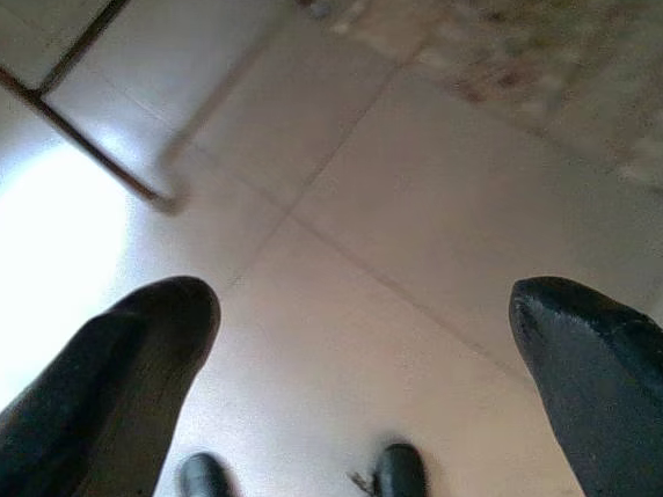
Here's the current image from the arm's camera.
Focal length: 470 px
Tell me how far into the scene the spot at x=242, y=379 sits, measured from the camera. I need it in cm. Approx. 68.6 centimeters
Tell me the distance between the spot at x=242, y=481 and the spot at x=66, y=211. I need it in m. Approx. 0.537 meters
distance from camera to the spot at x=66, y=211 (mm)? Approx. 812 millimeters
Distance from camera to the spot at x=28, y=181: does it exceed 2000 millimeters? No
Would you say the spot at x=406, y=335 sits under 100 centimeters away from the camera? Yes
